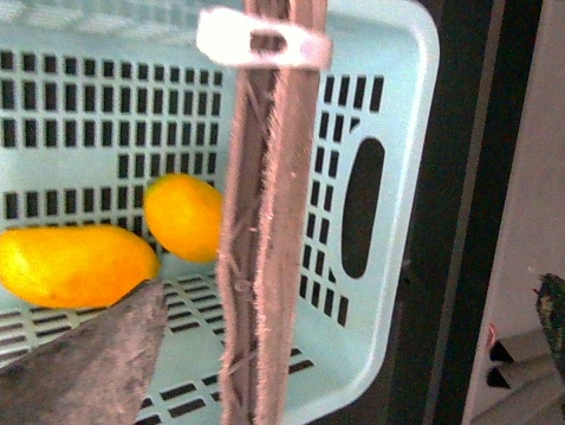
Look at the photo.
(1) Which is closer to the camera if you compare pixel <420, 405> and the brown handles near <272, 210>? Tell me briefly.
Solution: The brown handles near <272, 210> sits closer.
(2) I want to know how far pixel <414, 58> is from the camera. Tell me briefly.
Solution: Looks like 29.1 centimeters.
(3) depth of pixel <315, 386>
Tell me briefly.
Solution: It's roughly 35.1 centimeters from the lens.
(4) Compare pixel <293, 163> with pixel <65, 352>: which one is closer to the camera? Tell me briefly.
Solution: Pretty sure it's pixel <65, 352>.
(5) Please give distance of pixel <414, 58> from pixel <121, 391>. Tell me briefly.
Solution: 26.8 centimeters
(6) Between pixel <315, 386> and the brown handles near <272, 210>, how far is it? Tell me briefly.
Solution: That's roughly 27.2 centimeters.
